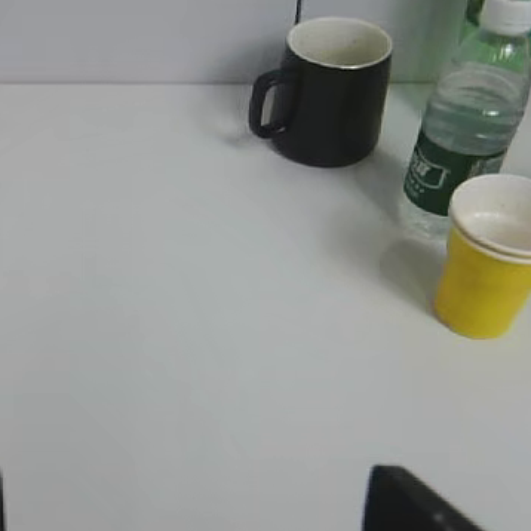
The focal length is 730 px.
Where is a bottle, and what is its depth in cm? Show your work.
Position in the image: (472, 117)
Opposite edges: (433, 92), (515, 129)
Apparent size = √((515 − 433)² + (129 − 92)²) = 90 px
Actual size ≈ 5.7 cm
Depth = focal length × actual size ÷ apparent size = 730 × 5.7 ÷ 90 = 46.2 cm
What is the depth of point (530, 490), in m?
0.390
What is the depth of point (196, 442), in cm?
40.9
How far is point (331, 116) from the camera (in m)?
0.562
